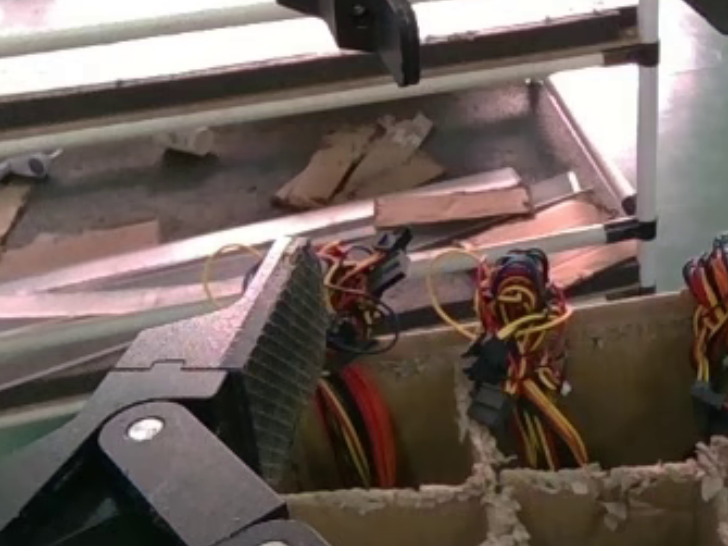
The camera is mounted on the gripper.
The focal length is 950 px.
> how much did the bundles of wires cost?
can't tell from the photo
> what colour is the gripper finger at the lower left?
black
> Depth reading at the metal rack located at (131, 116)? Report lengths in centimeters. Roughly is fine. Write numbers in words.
One hundred fourteen centimetres
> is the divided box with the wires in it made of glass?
no, it looks like cardboard
